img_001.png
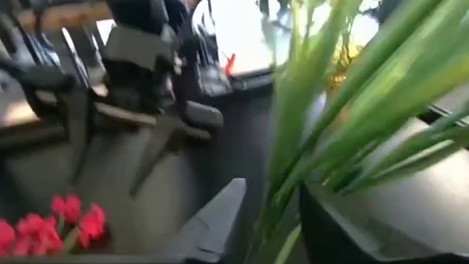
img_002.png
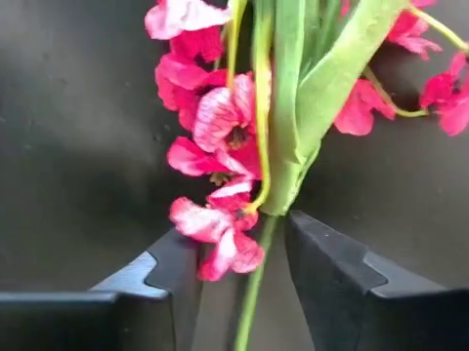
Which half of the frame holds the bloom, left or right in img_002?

Right.

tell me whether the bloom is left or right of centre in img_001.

Left.

